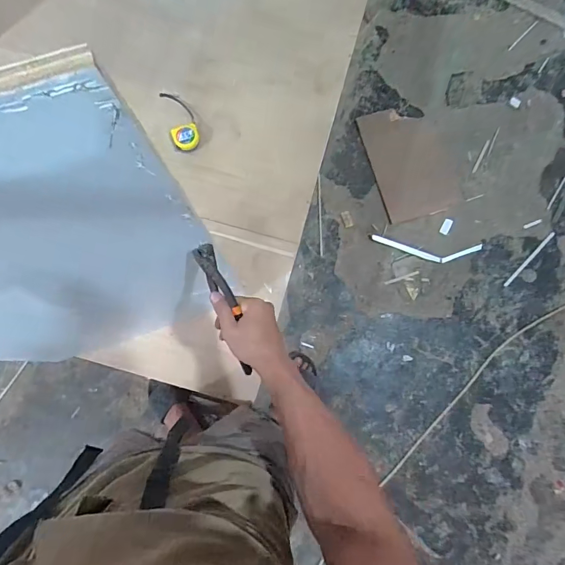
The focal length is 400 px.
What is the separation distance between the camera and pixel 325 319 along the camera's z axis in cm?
136.2

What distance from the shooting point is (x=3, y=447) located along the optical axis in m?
1.31

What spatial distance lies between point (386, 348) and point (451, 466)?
43.0 centimetres

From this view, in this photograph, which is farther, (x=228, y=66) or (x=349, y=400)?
(x=349, y=400)

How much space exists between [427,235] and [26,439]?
5.050ft

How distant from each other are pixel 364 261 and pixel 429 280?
9.67 inches

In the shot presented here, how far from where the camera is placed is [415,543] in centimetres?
125.6

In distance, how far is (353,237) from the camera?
140.0 centimetres

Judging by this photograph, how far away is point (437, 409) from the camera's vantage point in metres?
1.32

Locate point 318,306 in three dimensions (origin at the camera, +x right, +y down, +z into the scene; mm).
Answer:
(126, 83, 1366)

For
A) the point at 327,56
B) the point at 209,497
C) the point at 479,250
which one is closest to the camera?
the point at 209,497

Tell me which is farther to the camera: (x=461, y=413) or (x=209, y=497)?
(x=461, y=413)

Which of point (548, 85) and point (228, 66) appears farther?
point (548, 85)

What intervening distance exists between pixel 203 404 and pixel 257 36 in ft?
3.73

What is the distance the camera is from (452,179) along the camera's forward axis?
142.0 centimetres

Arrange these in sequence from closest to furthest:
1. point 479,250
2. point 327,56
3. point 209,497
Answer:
point 209,497
point 327,56
point 479,250

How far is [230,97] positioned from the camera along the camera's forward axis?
111.5 centimetres

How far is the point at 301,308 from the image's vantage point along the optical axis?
4.472 ft

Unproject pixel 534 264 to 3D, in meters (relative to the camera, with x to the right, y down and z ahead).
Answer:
(0.896, -0.064, 1.412)

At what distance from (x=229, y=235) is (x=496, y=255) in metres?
0.99

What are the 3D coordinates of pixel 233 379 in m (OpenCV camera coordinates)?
(-0.121, 0.241, 0.989)

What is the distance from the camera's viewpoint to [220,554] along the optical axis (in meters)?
0.31

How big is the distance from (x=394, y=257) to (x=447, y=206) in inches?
10.38
